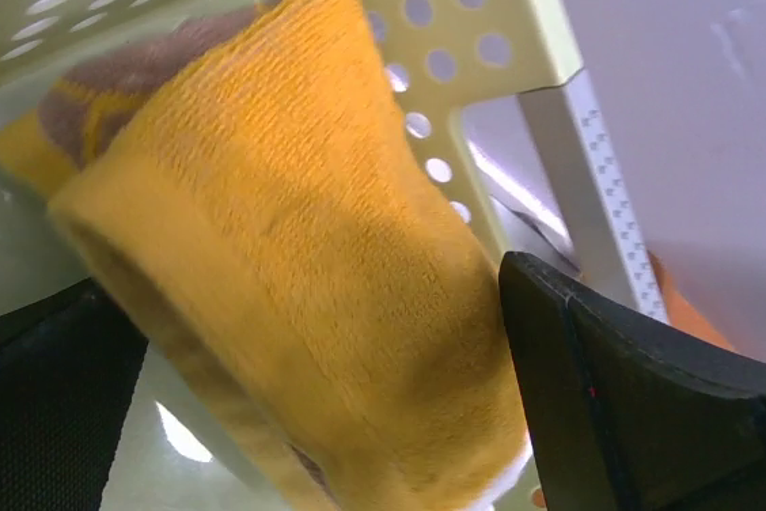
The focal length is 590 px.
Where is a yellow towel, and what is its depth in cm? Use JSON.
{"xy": [269, 235], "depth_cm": 10.1}
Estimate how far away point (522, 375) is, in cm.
13.5
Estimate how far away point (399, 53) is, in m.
0.15
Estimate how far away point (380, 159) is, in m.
0.11
